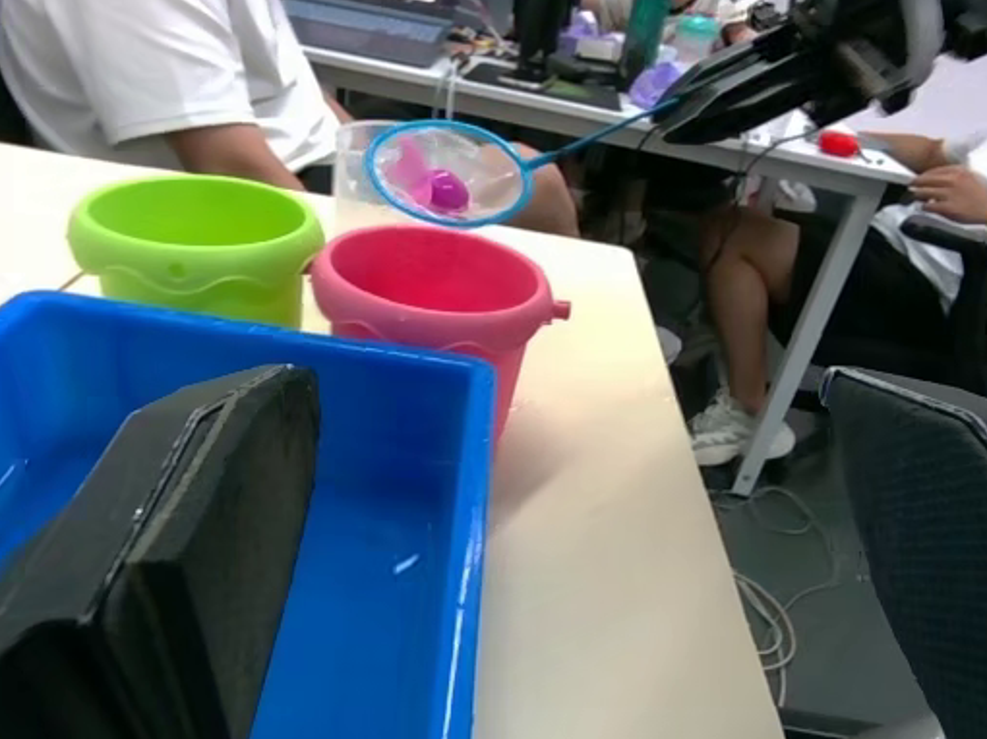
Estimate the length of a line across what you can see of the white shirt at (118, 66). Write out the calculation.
True span ≈ 34.8 cm
Edges: (0, 66), (308, 66)
Span in pixels = 308 − 0 = 308 px
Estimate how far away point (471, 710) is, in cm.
18.3
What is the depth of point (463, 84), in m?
1.15
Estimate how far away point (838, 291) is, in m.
1.30
